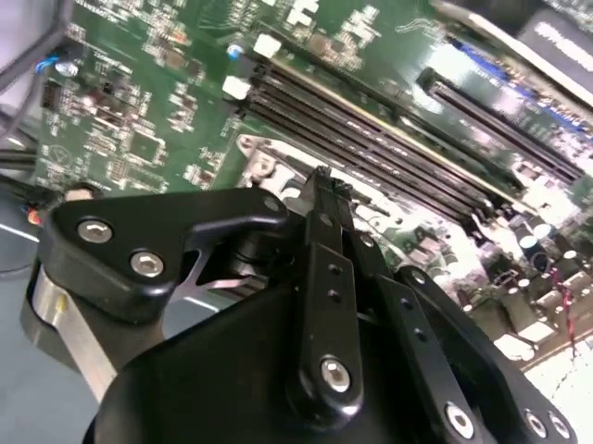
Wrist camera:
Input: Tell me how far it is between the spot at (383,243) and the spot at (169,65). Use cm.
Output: roughly 14.6 centimeters
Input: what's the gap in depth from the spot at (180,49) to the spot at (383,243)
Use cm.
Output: roughly 5.6 centimeters
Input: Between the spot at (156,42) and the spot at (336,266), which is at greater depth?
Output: the spot at (156,42)
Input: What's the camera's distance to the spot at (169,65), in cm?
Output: roughly 16.4 centimeters
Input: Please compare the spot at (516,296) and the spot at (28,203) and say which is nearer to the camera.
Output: the spot at (28,203)
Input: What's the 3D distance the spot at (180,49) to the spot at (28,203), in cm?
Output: roughly 12.1 centimeters
